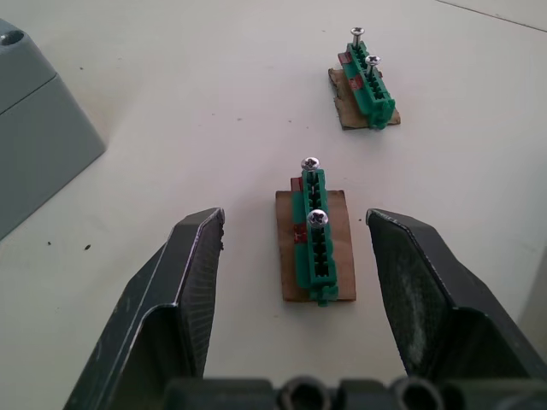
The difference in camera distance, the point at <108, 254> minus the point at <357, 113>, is -1.2 in.
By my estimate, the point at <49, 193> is 5.5 in from the camera.
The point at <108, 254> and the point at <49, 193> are 1.7 in apart.
